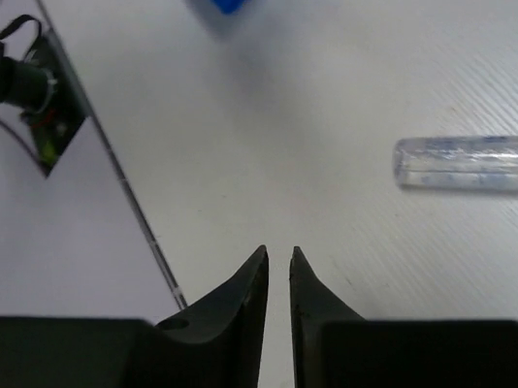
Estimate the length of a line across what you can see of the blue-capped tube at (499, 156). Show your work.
Actual size ~ 3.4 cm
Edges: (499, 136), (499, 191)
Apparent size = 191 - 136 = 55 px
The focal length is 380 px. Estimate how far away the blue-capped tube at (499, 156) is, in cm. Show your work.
Distance = focal length * actual size / apparent size = 380 * 3.4 / 55 = 23.5 cm
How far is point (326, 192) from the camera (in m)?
0.315
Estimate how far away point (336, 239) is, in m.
0.307
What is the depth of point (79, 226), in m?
0.490
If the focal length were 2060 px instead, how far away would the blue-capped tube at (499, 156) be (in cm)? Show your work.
Distance = focal length * actual size / apparent size = 2060 * 3.4 / 55 = 127.3 cm
